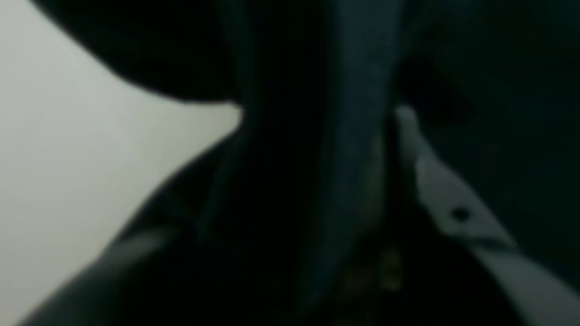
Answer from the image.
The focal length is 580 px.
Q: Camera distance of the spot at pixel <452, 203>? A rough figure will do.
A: 0.09 m
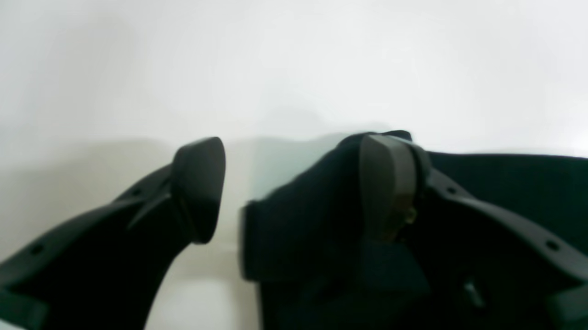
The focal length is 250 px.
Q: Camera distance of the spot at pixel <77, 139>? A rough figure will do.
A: 0.18 m
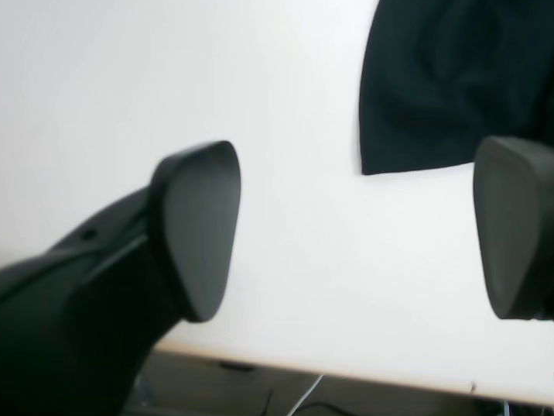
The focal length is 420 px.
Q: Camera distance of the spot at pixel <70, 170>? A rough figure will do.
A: 0.28 m
